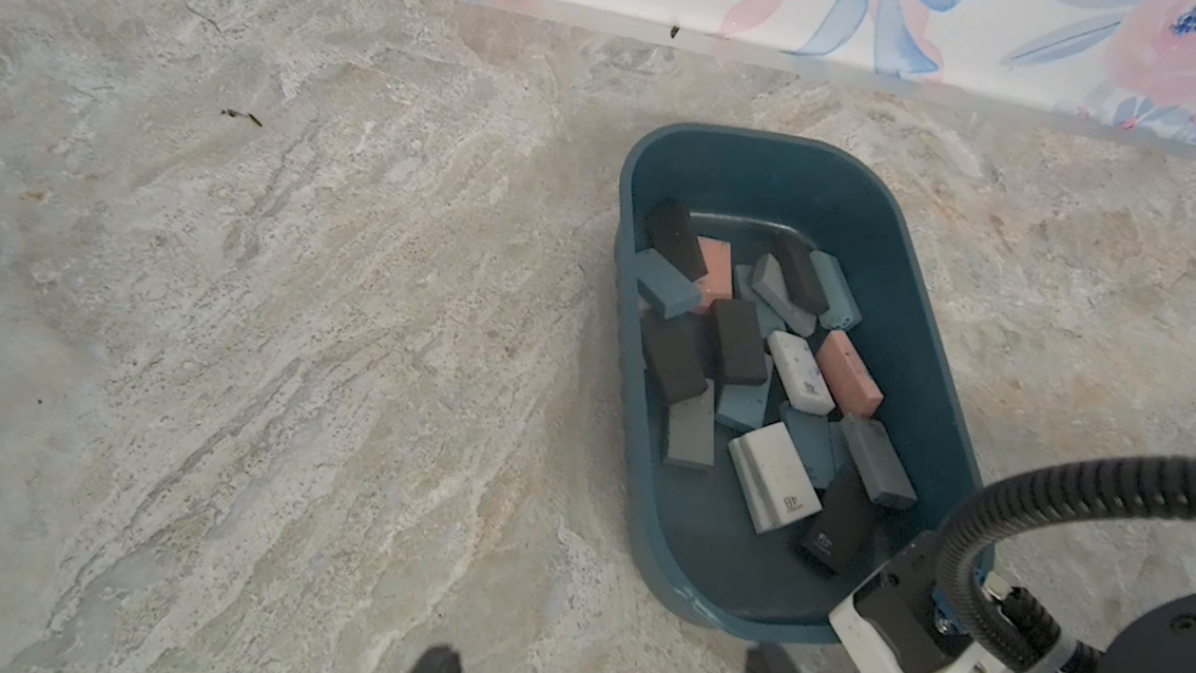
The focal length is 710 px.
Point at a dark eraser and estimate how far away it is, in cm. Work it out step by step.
Location: (738, 330)
Edges: (731, 298), (746, 384)
Size in pixels = sqrt((746 - 731)^2 + (384 - 298)^2) = 87 px
Actual size ≈ 4.5 cm
Distance from the camera = focal length * actual size / size in pixels = 710 * 4.5 / 87 = 36.7 cm
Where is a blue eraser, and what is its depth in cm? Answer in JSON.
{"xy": [674, 295], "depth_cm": 37.7}
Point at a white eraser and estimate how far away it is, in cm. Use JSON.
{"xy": [808, 392], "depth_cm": 37.7}
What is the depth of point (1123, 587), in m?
0.393
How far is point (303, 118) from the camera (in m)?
0.413
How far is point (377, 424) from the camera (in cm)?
33.9
